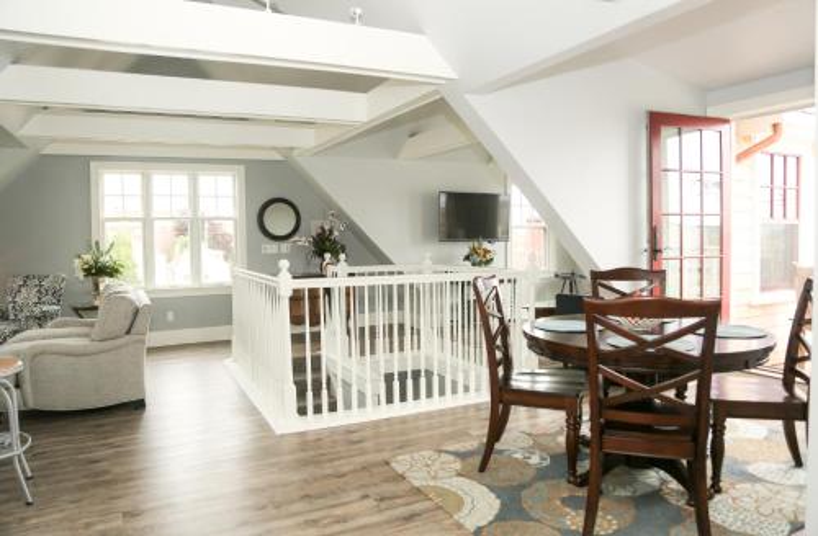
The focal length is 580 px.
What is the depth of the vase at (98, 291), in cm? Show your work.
Opposite edges: (97, 276), (97, 306)
Physical span ≈ 31.8 cm
Span in the image = 306 - 276 = 30 px
Depth = focal length · physical span / span in the image = 580 · 31.8 / 30 = 614.8 cm
